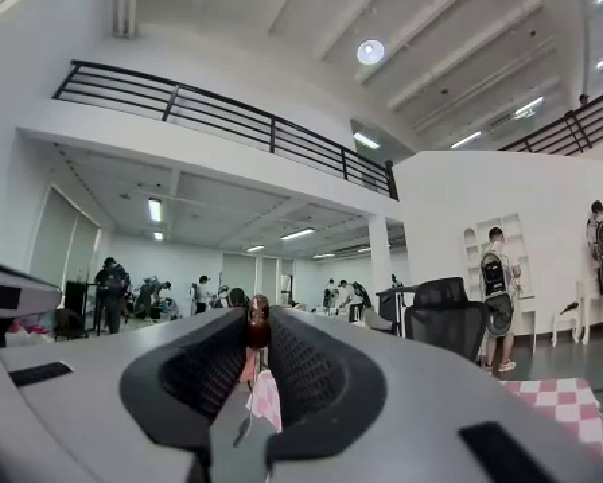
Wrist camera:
(1) Which is at a greater distance from the camera, pixel (346,213) or pixel (194,97)?
Solution: Pixel (346,213).
(2) Distance of pixel (132,164) from the lens? No need to be exact.
Solution: 2.1 m.
(3) distance from camera to pixel (214,26)? No need to be exact.
Solution: 2.4 m.
(4) how much farther is pixel (164,276) compared to pixel (186,179)
No need to be exact.
Solution: 3.3 m.
(5) How far is pixel (291,82) from me, looking through this camera? No need to be exact.
Solution: 3.4 m.
(6) Pixel (132,164) is how far from pixel (214,26)? No need to be exact.
Solution: 3.3 m.
(7) Please give distance of pixel (346,213) from pixel (186,179). No need to be exact.
Solution: 3.3 m.
